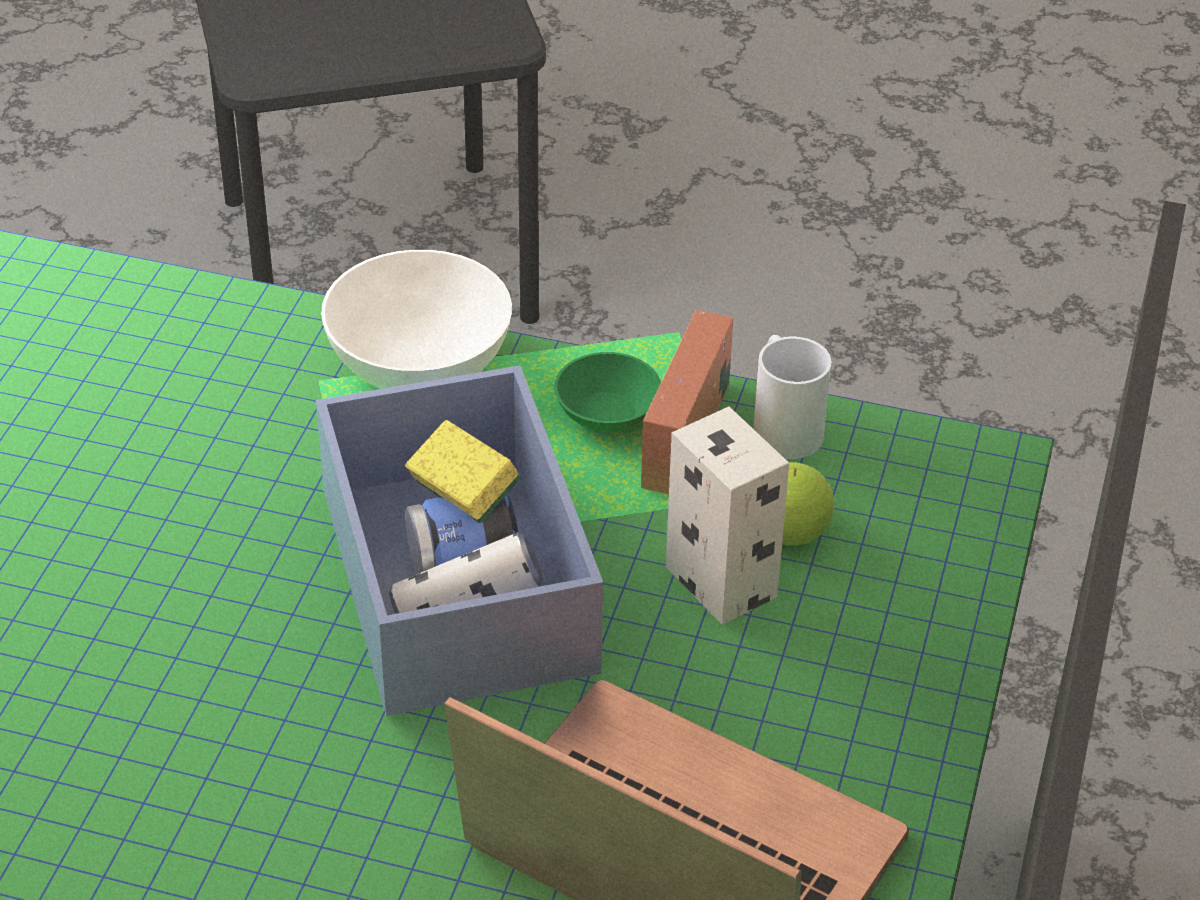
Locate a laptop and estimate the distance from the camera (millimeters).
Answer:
[646,837], 1859 millimeters

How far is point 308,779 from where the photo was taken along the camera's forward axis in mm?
2095

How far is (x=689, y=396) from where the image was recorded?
2332mm

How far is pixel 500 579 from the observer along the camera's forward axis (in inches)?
85.50

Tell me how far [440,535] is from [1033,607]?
3.737 ft

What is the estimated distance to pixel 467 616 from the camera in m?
2.090

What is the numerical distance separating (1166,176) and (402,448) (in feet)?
6.110

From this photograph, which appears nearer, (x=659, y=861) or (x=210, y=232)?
(x=659, y=861)

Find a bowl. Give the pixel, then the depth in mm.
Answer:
(606,390), 2467 mm

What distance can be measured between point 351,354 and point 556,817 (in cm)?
65.0

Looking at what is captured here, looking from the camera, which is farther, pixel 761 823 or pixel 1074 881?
pixel 1074 881

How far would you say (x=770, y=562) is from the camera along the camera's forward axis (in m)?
2.220

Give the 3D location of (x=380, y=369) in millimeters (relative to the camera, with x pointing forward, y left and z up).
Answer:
(2385, 218, 80)

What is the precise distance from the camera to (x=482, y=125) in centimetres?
372.4

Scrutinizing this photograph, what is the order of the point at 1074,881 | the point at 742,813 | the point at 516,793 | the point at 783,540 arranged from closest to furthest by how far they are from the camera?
1. the point at 516,793
2. the point at 742,813
3. the point at 783,540
4. the point at 1074,881

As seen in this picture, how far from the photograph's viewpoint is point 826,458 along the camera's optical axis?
2.404 meters

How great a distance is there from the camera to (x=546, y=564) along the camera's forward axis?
2.286 meters

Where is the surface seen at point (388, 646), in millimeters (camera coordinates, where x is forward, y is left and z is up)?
(2088, 184, -171)

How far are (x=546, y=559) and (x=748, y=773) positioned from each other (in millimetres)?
322
